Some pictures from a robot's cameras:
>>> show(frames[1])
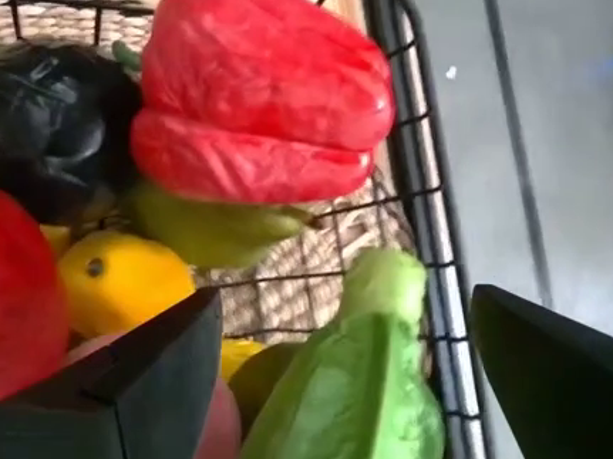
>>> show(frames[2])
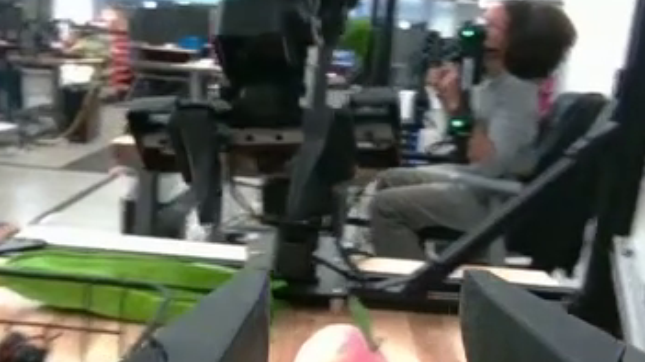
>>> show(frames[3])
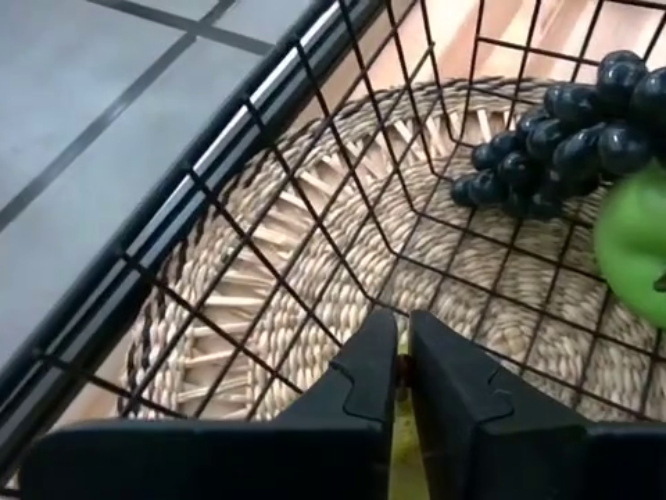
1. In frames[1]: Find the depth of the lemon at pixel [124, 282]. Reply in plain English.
Maybe 15.8 cm.
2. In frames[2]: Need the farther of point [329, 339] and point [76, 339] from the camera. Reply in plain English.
That's point [76, 339].
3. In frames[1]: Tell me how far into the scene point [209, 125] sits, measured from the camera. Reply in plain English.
Depth: 12.5 cm.
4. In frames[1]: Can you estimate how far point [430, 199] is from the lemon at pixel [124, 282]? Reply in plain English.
Estimated: 21.3 cm.
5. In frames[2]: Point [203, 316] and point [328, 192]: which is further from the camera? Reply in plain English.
That would be point [328, 192].
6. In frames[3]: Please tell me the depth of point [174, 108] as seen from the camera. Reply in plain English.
Roughly 161.2 cm.
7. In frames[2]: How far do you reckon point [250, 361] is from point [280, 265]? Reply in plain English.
~61.8 cm
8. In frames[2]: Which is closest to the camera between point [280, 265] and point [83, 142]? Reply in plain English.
I'd say point [280, 265].
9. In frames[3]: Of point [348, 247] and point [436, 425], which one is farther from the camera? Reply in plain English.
Point [348, 247] is farther.
